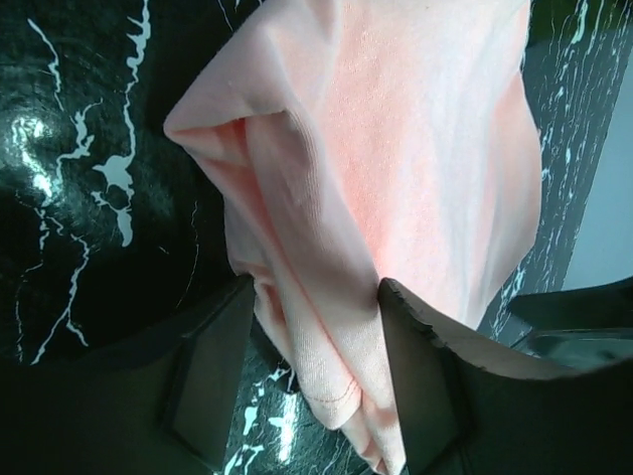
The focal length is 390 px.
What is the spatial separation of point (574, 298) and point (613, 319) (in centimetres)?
3.0

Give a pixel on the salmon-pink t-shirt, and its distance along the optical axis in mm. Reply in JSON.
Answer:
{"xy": [398, 165], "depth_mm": 162}

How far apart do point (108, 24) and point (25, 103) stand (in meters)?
0.028

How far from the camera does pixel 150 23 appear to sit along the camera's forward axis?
0.346 ft

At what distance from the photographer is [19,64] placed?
8.9cm

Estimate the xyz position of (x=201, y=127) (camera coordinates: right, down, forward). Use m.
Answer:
(-0.032, -0.030, 0.108)

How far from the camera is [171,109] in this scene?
0.379 feet

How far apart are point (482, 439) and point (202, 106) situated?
9.6cm

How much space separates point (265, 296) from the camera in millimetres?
147

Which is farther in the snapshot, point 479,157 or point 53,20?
point 479,157

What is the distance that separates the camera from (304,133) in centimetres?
10.3

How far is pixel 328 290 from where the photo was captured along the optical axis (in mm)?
135

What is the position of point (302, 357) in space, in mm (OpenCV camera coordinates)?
(-6, 47, 153)

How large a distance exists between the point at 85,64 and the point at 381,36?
0.319ft

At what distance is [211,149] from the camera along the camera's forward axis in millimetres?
113

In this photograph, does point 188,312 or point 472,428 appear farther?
point 188,312

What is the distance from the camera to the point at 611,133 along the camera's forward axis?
56.8 cm

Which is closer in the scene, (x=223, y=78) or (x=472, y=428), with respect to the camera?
(x=472, y=428)
